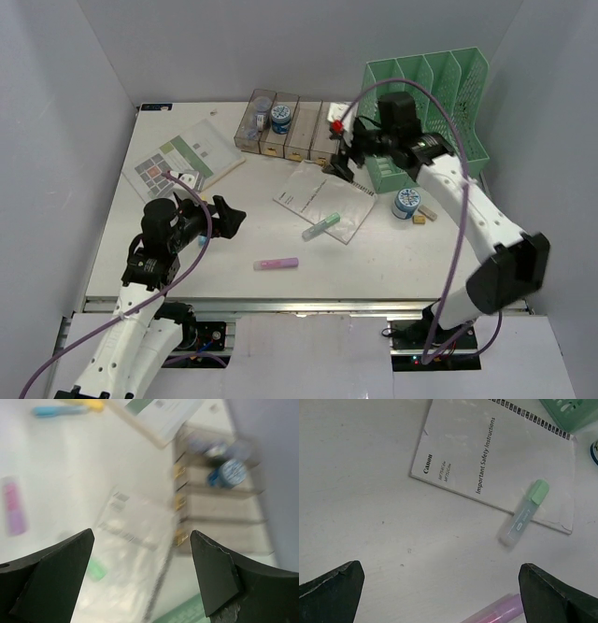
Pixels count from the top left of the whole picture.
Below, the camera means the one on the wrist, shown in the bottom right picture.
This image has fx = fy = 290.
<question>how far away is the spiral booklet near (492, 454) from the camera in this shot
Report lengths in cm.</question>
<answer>43.2 cm</answer>
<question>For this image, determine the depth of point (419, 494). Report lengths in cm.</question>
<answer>37.1 cm</answer>
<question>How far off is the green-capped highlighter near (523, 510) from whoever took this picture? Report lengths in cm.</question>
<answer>40.0 cm</answer>
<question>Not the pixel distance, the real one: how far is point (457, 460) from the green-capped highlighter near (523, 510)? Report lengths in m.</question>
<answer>0.115 m</answer>
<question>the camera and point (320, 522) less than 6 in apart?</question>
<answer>no</answer>
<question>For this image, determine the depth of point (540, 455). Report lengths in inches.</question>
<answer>18.3 in</answer>
